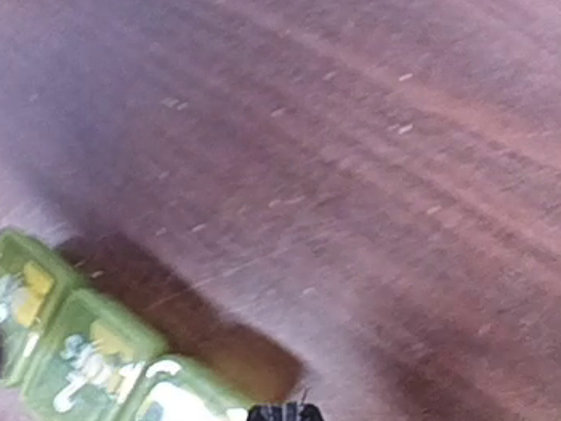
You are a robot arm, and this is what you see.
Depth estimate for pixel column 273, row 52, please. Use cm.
Around 15.2 centimetres
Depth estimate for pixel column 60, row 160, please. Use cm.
Around 16.4 centimetres
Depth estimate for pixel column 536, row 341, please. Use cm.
Around 12.7 centimetres
